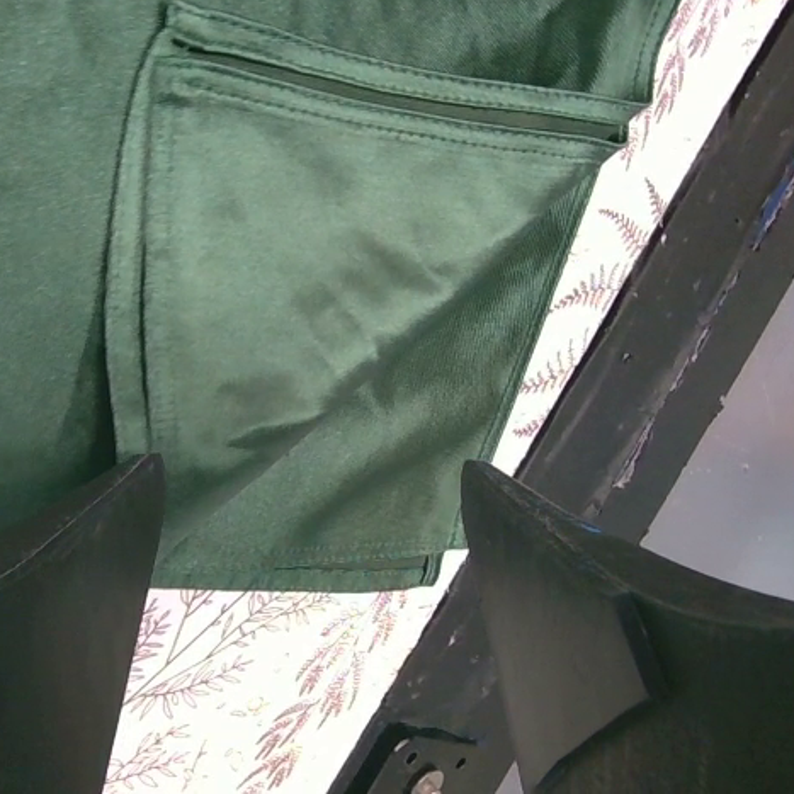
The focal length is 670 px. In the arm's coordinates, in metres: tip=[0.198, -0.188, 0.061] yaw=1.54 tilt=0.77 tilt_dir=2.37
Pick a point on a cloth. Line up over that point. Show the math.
Cloth: pixel (109, 220)
Going straight down, the gripper lands at: (235, 420)
Offset right in the image ~ -0.028 m
Offset up in the image ~ 0.053 m
Image right, in the arm's axes = (cos(yaw), sin(yaw)) = (cos(1.54), sin(1.54)) = (0.031, 1.000)
Image up, in the arm's axes = (-sin(yaw), cos(yaw)) = (-1.000, 0.031)
Move = offset right * image right + offset up * image up = -0.028 * (0.031, 1.000) + 0.053 * (-1.000, 0.031) = (-0.054, -0.026) m
Target = tip + move = (0.198, -0.188) + (-0.054, -0.026) = (0.144, -0.214) m
Length of the move = sqrt((-0.054)**2 + (-0.026)**2) = 0.060 m
Lined up already (within 0.02 m)? 0.060 >= 0.02, so no
